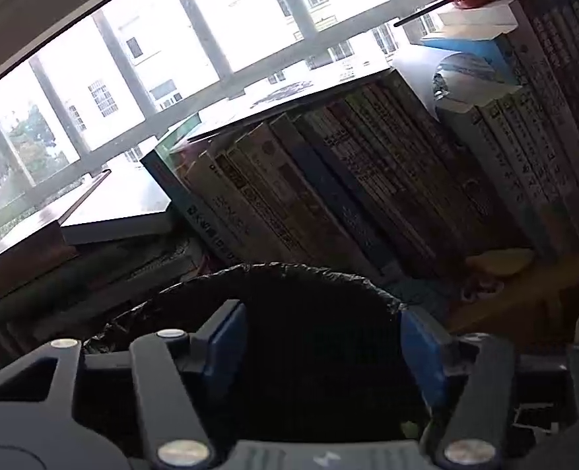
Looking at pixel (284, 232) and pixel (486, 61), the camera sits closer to pixel (486, 61).
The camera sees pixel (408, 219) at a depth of 43.1 cm.
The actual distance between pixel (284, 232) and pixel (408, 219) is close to 11.1 cm.
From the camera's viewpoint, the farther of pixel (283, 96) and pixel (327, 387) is pixel (283, 96).
